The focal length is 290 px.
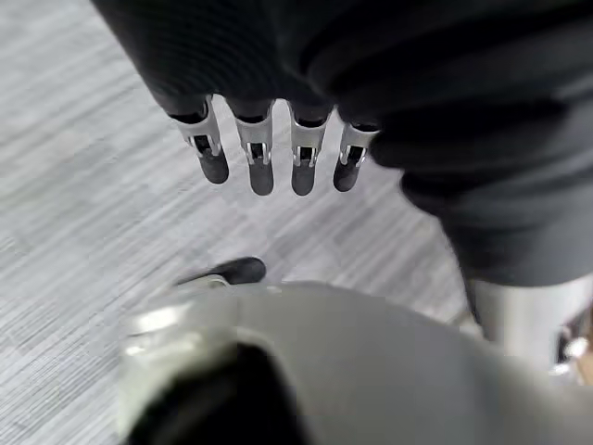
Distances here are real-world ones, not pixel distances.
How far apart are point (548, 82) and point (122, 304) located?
58.6 cm

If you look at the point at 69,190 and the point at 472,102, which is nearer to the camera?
the point at 472,102

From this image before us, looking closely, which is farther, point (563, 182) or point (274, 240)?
point (274, 240)

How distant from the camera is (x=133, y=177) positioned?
0.53 meters

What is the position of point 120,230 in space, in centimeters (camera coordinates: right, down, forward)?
(-32.1, -1.6, 51.4)

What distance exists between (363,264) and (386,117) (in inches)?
21.20

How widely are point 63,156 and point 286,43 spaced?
0.62 meters

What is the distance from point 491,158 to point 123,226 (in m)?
0.58

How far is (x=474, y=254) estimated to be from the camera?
0.355ft

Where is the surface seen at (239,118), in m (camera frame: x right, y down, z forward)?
(-0.030, -0.057, 0.137)

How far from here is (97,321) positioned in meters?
0.49

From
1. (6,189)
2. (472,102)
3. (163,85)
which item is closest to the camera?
(472,102)

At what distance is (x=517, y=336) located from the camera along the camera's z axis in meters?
0.14

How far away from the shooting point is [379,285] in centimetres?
59.1

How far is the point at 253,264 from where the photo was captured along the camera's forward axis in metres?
0.54

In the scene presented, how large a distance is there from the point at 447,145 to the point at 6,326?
0.66 m

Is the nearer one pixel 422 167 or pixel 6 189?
pixel 422 167

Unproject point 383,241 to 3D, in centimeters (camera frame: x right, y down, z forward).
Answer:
(16.8, 0.5, 60.8)

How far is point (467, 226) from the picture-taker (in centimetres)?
9.5

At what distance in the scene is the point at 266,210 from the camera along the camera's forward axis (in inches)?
22.25

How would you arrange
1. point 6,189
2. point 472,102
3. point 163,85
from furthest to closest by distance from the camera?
point 6,189, point 163,85, point 472,102

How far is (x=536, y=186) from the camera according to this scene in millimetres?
76

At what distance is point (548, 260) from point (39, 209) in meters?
0.66
